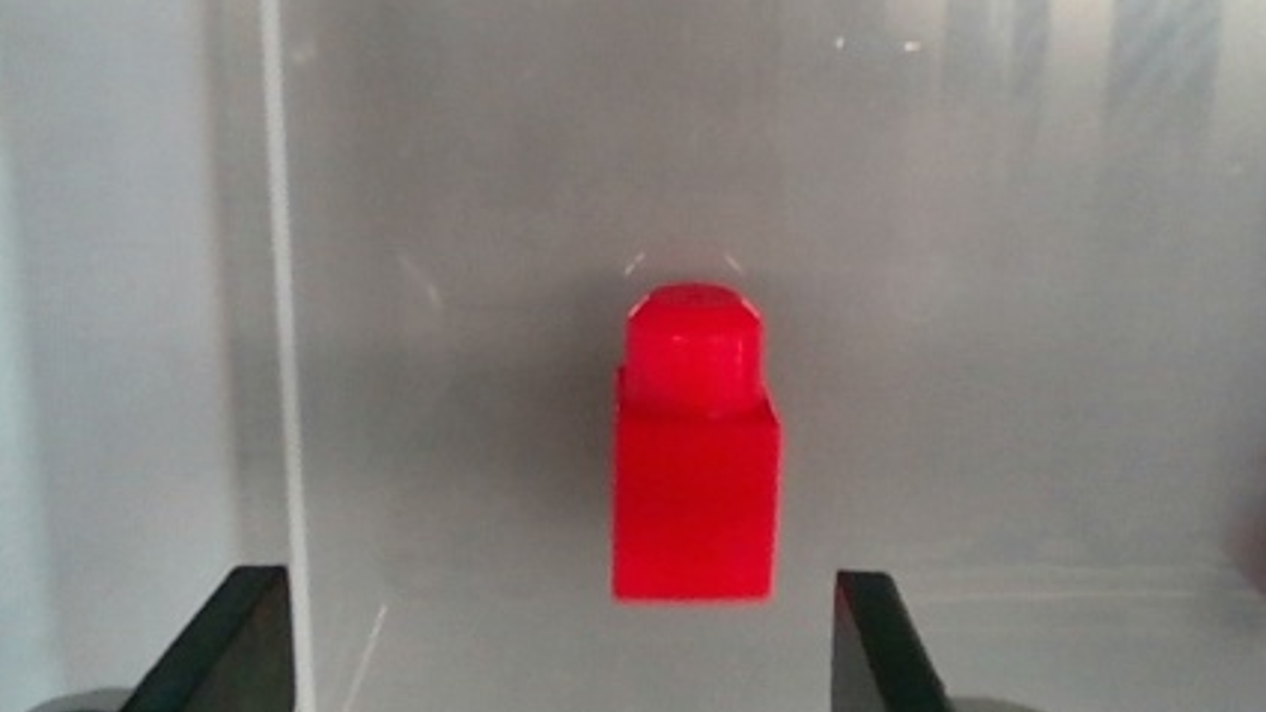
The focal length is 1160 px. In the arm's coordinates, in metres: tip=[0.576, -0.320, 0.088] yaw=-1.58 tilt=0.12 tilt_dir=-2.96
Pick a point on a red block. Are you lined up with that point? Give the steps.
Red block: pixel (698, 433)
Spot straight below the gripper: (575, 418)
Offset right in the picture ~ 0.024 m
Offset up in the picture ~ 0.011 m
Picture right, in the arm's axes = (cos(yaw), sin(yaw)) = (cos(-1.58), sin(-1.58)) = (-0.009, -1.000)
Picture up, in the arm's axes = (-sin(yaw), cos(yaw)) = (1.000, -0.009)
Move = offset right * picture right + offset up * picture up = 0.024 * (-0.009, -1.000) + 0.011 * (1.000, -0.009) = (0.011, -0.024) m
New position = tip + move = (0.576, -0.320) + (0.011, -0.024) = (0.587, -0.344) m
Length of the move = sqrt(0.011**2 + (-0.024)**2) = 0.026 m
Lined up (within 0.02 m)? 0.026 >= 0.02, so no
